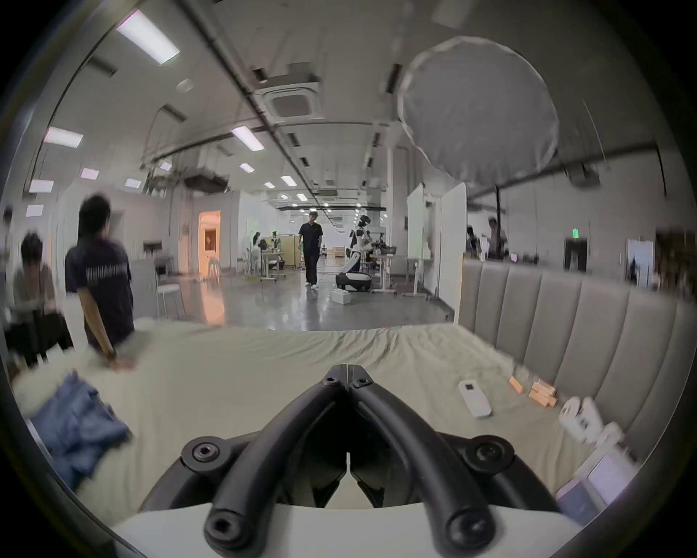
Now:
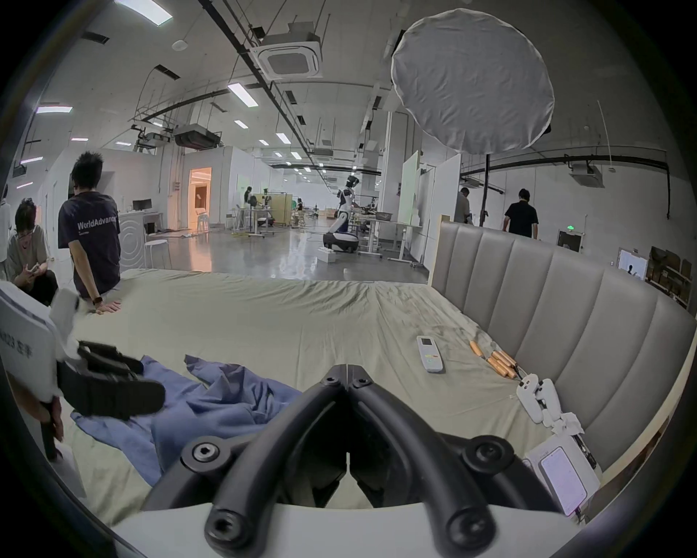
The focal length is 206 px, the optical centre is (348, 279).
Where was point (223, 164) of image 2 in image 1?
[232, 208]
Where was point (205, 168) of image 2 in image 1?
[214, 211]
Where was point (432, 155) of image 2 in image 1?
[434, 186]
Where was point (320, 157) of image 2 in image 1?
[325, 197]
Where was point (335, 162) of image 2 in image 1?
[340, 201]
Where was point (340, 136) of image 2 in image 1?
[343, 175]
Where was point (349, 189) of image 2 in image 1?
[361, 228]
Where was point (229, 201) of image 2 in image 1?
[239, 245]
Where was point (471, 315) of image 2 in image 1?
[504, 349]
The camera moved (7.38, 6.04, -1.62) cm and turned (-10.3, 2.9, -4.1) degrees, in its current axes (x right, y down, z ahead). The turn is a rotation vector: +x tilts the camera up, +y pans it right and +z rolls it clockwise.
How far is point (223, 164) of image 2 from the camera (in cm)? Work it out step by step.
Same point in image 1: (232, 208)
Lens distortion: too large to triangulate
Depth by eye: about 544.1 cm
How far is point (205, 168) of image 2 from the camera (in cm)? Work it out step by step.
Same point in image 1: (214, 211)
Lens distortion: too large to triangulate
Depth by eye: about 537.6 cm
